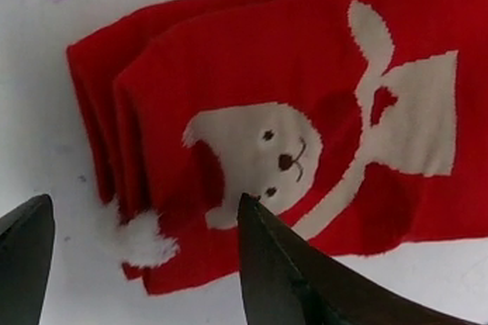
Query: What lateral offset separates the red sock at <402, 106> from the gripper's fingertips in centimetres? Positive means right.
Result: 6.9
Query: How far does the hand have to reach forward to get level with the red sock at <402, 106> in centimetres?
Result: 2.0
